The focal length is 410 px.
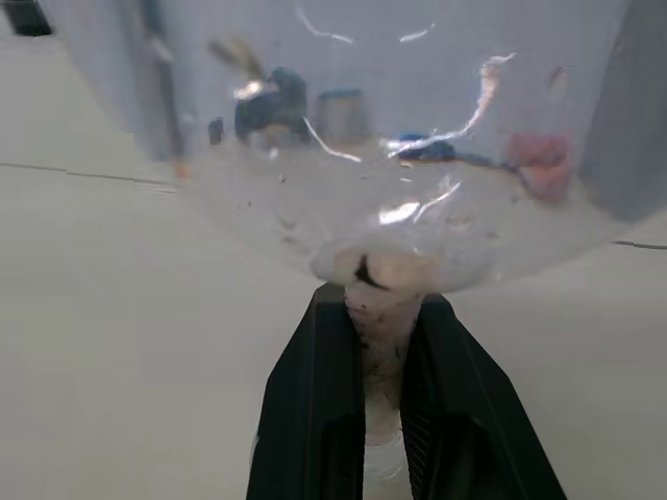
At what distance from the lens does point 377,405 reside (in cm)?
7.8

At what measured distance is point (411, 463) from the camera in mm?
73

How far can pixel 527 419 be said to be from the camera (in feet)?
0.20

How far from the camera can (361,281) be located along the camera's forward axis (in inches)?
2.52

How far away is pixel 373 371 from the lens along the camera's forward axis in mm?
74

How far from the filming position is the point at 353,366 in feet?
0.21

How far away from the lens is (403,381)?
0.249ft

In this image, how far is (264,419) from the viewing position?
0.06 m
